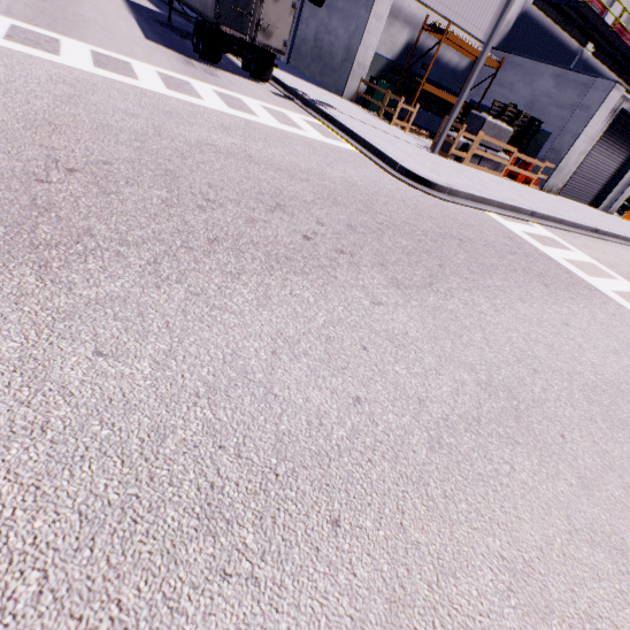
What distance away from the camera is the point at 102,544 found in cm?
153

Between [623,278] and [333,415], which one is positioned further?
[623,278]

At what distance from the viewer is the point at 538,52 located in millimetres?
23352

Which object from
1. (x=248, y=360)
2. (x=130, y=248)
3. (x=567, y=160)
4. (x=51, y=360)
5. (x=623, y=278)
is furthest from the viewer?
(x=567, y=160)

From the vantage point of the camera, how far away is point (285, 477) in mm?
2053

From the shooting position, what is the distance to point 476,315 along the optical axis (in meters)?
4.73

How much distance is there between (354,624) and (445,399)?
1919 millimetres

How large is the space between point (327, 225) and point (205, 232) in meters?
1.98

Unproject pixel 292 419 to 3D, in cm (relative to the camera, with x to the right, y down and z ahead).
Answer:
(-15, 69, 240)

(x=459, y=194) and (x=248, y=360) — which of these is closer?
(x=248, y=360)

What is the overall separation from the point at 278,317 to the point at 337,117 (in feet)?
38.7

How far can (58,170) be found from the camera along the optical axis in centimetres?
395

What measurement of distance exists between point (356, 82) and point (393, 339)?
2031cm

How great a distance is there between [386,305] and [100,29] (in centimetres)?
1352

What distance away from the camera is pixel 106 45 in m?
10.1

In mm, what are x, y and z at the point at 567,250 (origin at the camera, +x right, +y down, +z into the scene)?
(7207, -1829, 10474)

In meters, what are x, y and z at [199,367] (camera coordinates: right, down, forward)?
(-0.78, 0.36, 2.49)

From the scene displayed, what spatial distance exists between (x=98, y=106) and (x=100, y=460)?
6244 mm

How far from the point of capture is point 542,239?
10.3 metres

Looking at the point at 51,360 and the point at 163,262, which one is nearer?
the point at 51,360

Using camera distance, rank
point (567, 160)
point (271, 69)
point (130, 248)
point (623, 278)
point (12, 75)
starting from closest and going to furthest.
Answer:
point (130, 248) → point (12, 75) → point (623, 278) → point (271, 69) → point (567, 160)

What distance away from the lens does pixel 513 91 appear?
20.4 m

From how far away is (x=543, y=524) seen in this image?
240 centimetres
